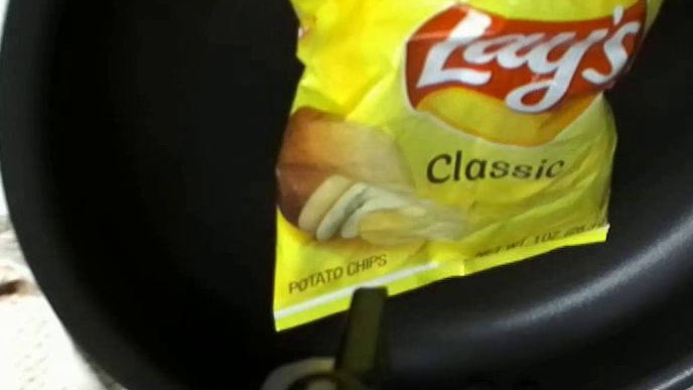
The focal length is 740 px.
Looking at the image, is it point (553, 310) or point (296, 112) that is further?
point (553, 310)

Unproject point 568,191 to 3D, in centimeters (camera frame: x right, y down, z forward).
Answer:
(7.1, -0.1, 22.9)

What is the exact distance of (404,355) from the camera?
0.31 m

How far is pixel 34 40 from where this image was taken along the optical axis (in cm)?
15.9

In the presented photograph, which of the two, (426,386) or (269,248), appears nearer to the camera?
(269,248)

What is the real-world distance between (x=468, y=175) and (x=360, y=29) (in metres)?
0.05

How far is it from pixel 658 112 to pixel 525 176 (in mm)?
85

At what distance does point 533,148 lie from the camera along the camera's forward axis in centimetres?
20.3

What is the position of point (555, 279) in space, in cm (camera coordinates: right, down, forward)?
(8.9, 3.6, 30.4)

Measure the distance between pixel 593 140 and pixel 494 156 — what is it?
0.03 meters

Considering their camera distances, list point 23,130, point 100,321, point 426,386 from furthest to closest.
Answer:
1. point 426,386
2. point 100,321
3. point 23,130

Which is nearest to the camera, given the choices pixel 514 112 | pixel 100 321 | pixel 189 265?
pixel 514 112

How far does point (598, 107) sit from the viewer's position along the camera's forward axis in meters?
0.20

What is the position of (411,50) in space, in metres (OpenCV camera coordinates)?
(0.016, -0.035, 0.178)

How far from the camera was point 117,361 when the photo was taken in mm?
219

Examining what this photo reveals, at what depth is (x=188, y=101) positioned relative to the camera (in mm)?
228

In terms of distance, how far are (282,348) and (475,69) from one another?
0.480 feet

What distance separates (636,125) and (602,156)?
0.180 ft

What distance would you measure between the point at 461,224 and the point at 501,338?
0.10 m

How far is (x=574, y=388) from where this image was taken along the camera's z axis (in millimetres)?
296

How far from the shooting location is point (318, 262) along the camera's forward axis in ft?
0.76

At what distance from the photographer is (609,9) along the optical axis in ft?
0.57
